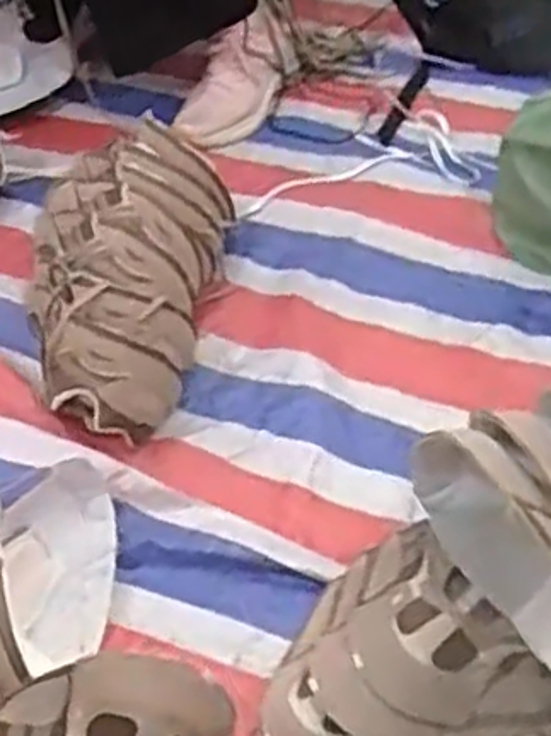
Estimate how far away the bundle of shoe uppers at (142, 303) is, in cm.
111.8
